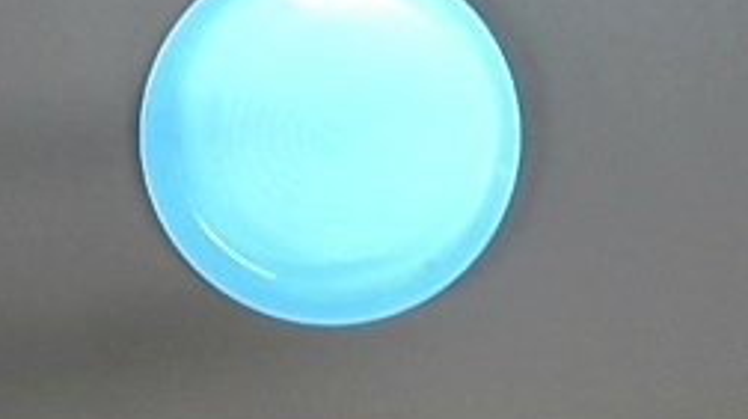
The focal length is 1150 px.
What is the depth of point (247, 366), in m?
0.60
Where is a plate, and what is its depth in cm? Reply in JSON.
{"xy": [330, 135], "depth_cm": 56.9}
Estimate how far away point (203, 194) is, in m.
0.57
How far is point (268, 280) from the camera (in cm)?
57.8
